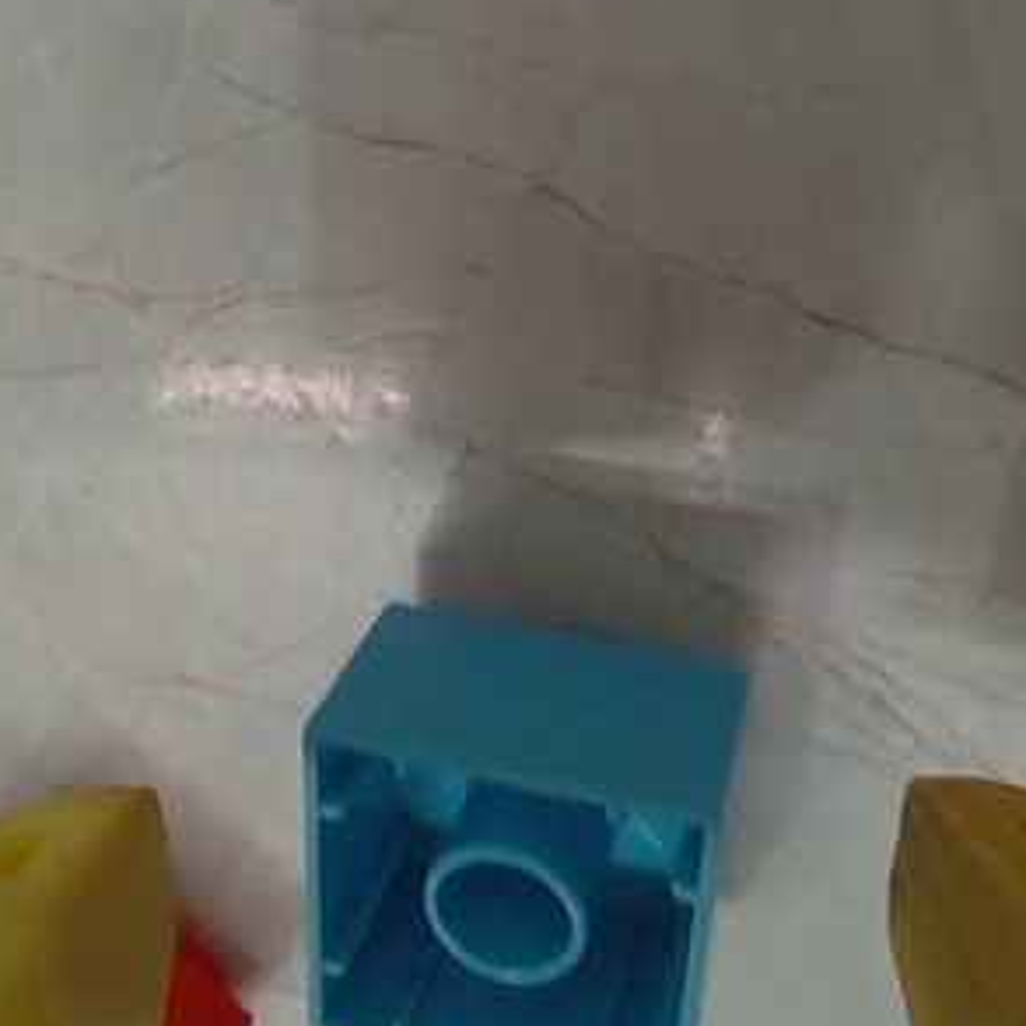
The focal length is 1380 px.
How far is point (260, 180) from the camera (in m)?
0.113
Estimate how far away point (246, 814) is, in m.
0.139
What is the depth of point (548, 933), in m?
0.108
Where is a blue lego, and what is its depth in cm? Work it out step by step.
Position in the image: (516, 782)
Edges: (308, 832), (710, 890)
Apparent size = √((710 − 308)² + (890 − 832)²) = 406 px
Physical size ≈ 3.1 cm
Distance from the camera = focal length × physical size / apparent size = 1380 × 3.1 / 406 = 10.5 cm
